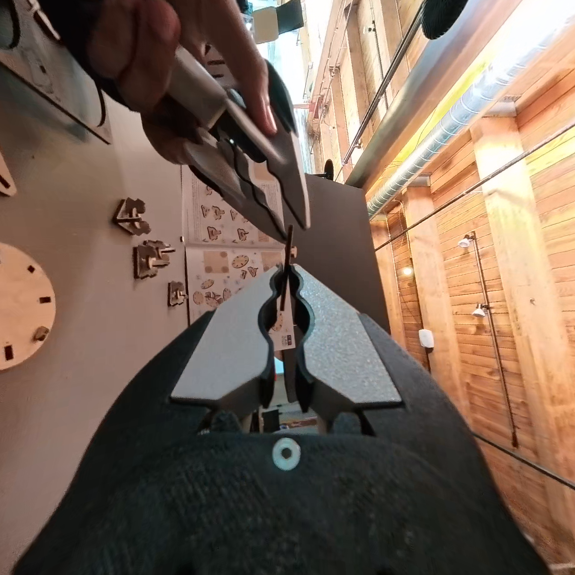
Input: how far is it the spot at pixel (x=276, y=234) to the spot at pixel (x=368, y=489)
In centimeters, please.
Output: A string stretched from the spot at pixel (x=276, y=234) to the spot at pixel (x=368, y=489) would measure 13.8 cm.
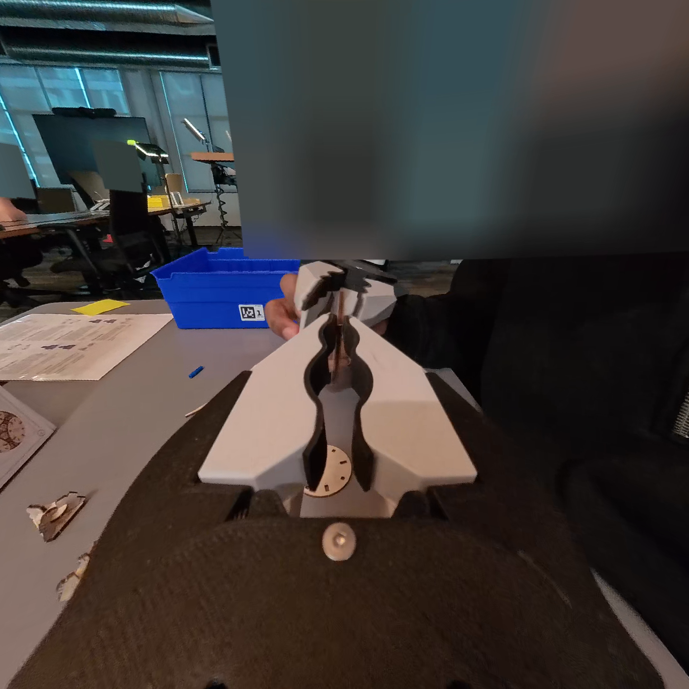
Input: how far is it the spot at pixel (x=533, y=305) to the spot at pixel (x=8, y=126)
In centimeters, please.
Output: A string stretched from the spot at pixel (x=533, y=305) to the spot at pixel (x=8, y=126) would measure 835.7 cm.
